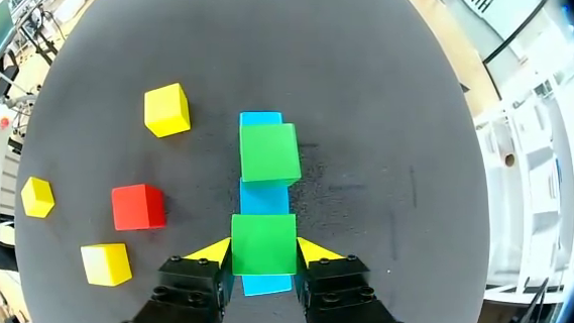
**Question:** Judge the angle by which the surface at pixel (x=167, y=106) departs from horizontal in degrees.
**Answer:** 4 deg

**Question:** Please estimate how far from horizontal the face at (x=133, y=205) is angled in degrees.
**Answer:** 3 deg

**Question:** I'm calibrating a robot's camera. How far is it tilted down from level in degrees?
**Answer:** 72 deg

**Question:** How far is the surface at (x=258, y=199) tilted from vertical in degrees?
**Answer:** 89 deg

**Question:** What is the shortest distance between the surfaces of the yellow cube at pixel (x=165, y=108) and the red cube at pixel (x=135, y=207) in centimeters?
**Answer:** 4.2 cm

